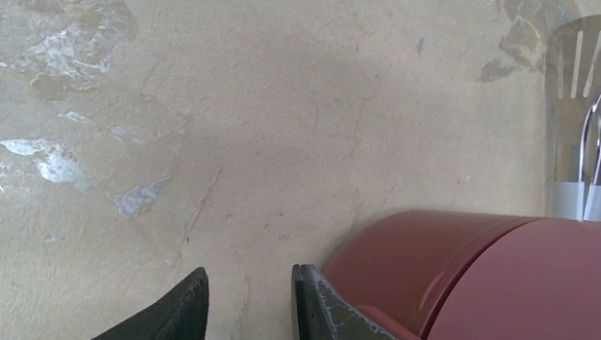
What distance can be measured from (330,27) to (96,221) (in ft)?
0.532

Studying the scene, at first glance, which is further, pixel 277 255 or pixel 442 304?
pixel 277 255

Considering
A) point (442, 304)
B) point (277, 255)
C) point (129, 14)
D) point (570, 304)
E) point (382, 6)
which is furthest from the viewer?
point (382, 6)

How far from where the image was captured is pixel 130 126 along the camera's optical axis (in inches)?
8.16

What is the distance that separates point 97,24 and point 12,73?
4.3 centimetres

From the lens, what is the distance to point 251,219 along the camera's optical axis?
9.15 inches

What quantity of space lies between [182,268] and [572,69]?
29.0cm

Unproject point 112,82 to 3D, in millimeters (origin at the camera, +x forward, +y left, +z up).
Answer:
(204, 88, 41)

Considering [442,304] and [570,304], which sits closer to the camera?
[570,304]

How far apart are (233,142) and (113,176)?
0.201 ft

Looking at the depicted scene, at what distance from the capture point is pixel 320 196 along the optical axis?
0.821ft

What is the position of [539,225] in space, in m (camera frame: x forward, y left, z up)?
(0.169, -0.090, -0.021)

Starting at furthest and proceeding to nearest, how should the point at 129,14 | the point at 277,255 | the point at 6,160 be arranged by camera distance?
the point at 277,255
the point at 129,14
the point at 6,160

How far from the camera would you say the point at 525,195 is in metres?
0.322

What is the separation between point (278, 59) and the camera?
0.791 ft

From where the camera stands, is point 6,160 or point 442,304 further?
point 6,160

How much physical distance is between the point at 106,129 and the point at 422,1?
204mm

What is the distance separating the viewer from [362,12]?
0.867ft

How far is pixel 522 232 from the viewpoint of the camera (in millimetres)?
165

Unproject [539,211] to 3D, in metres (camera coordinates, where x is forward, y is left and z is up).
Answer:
(0.328, -0.175, -0.031)

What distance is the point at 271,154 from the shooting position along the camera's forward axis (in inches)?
9.37

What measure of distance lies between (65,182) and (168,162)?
0.156 ft

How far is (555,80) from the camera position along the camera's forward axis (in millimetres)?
326
